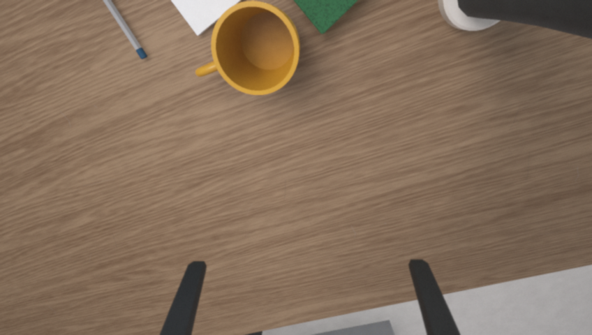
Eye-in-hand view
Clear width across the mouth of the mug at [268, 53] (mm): 83
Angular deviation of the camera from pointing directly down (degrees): 28
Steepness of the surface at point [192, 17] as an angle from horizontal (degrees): 0
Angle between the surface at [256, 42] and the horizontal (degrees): 0
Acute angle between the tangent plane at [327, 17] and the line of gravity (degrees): 90
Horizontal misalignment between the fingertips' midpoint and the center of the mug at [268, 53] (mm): 80
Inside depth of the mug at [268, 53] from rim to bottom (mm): 98
